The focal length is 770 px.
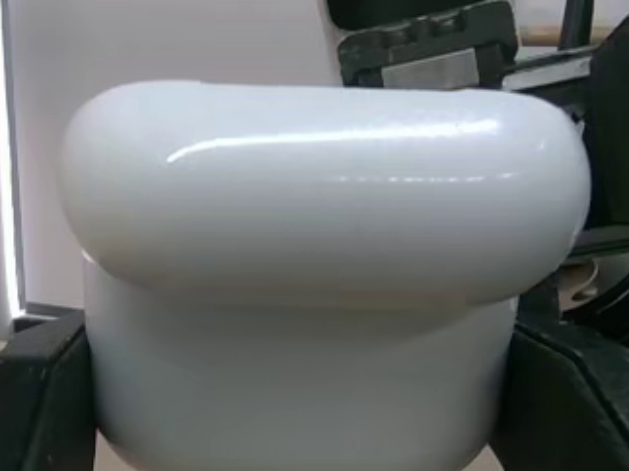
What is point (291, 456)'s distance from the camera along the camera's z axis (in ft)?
0.29

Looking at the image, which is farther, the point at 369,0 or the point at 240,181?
the point at 369,0

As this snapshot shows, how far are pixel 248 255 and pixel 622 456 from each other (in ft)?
0.12

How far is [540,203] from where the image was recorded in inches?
2.96

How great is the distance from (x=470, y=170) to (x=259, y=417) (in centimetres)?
3.7

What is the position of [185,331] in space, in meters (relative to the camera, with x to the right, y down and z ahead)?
(-0.014, 0.011, 0.083)

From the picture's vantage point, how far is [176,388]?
0.09 meters

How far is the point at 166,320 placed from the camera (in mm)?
82

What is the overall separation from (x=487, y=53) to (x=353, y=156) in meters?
0.12

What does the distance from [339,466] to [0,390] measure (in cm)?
4.1

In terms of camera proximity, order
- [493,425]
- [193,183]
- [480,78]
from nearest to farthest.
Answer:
[193,183], [493,425], [480,78]

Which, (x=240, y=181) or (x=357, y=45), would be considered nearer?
(x=240, y=181)

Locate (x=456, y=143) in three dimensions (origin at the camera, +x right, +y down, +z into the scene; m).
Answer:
(0.013, -0.009, 0.076)

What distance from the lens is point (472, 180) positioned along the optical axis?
0.243ft

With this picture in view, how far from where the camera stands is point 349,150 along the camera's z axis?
0.243 ft

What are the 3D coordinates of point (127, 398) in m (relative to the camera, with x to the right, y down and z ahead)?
(-0.022, 0.019, 0.087)

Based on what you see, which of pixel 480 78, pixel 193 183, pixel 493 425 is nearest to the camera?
pixel 193 183

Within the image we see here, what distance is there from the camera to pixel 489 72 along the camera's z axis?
18.1 cm

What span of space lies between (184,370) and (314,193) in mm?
27

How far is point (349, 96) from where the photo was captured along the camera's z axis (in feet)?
0.26

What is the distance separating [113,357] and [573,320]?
24.9cm

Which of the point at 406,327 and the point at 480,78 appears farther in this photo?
the point at 480,78

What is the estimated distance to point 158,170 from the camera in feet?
0.23
